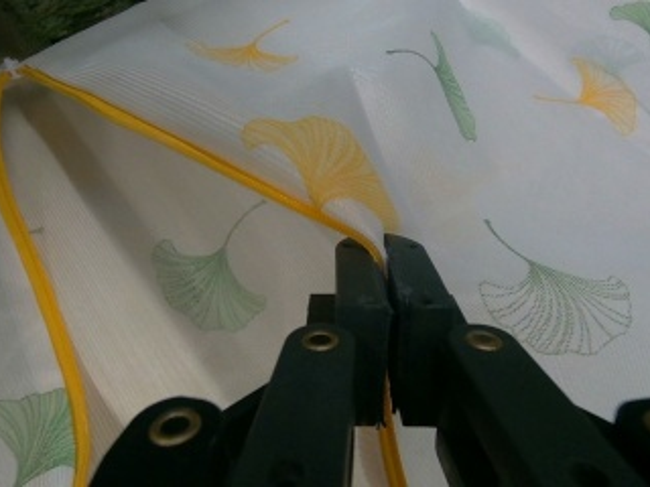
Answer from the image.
Q1. Which lies at a shorter distance from the camera: point 419,199 or point 417,406? Answer in a sentence.
A1. I'd say point 417,406.

Q2. Which is nearer in depth, point 244,228 or point 449,120? Answer in a sentence.
A2. I'd say point 244,228.

Q3. What's the depth of point 63,305 in this frame? No need to be exact. Answer in a sentence.
A3. It's 180 mm away.

Q4. Is point 31,90 less than 500 mm away from where the picture was taken? True or false?
A4. true

Q5. What is the direct line distance between point 419,199 and point 449,120? No need to be exact. Tell me briefly.
A5. Roughly 52 mm in a straight line.

Q6. Depth estimate for point 616,285, please. No need to be exact. Answer in a sentence.
A6. Its depth is about 201 mm.

Q7. Measure the straight-line distance from point 31,90 to point 63,305. No need to be exact. Tell me briefly.
A7. ~114 mm

